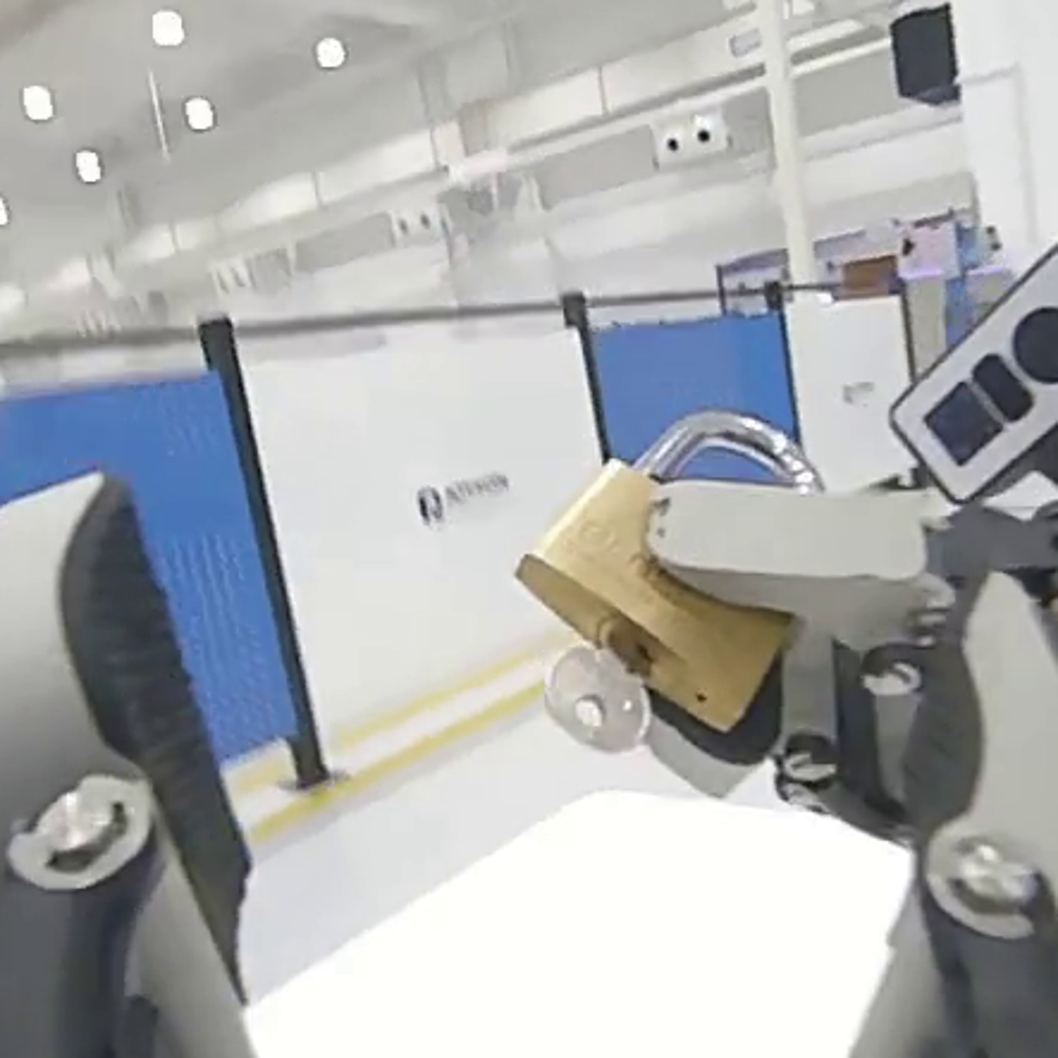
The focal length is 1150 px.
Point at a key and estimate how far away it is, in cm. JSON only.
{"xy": [593, 698], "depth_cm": 20.3}
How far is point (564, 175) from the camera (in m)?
6.60
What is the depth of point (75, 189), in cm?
674.2
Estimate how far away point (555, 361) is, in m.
3.67
